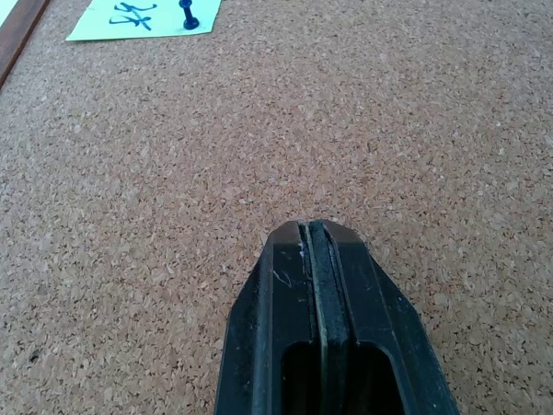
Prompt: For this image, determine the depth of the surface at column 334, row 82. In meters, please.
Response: 0.146 metres.

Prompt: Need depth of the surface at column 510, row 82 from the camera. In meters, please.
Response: 0.137 metres.

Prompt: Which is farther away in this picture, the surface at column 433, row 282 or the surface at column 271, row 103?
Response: The surface at column 271, row 103.

